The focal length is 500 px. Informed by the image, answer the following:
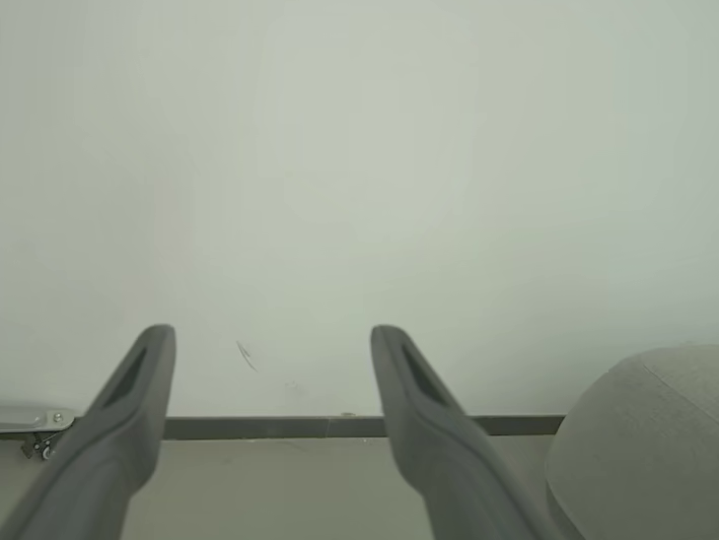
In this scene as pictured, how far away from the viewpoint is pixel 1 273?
0.68 m

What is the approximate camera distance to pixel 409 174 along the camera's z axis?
0.78 metres

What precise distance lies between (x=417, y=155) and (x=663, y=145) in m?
0.40

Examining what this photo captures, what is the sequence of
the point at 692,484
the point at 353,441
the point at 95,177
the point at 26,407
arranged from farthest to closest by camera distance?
1. the point at 353,441
2. the point at 26,407
3. the point at 95,177
4. the point at 692,484

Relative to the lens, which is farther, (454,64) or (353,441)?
(353,441)

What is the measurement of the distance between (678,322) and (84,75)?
109.8cm

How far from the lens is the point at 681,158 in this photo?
34.01 inches

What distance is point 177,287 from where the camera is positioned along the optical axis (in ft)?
2.50

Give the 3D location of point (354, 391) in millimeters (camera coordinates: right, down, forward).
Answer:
(-9, 224, 921)

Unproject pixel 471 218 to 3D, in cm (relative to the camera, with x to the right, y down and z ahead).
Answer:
(17.5, -8.1, 83.0)

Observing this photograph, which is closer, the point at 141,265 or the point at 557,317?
the point at 141,265

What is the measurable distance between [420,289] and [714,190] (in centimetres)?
50.8

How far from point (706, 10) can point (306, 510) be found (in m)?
0.94

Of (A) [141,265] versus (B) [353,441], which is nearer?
(A) [141,265]

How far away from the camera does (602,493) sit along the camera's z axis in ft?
2.14

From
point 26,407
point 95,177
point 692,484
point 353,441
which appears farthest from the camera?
point 353,441

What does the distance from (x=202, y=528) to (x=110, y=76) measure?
65.9cm

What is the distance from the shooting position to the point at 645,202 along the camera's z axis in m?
0.89

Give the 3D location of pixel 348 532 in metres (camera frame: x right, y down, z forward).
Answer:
(-0.015, 0.407, 0.750)

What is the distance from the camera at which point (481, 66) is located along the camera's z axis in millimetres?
737

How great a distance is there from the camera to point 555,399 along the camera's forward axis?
1.04m

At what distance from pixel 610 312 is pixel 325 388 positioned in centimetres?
54.1

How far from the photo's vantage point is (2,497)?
2.203 feet
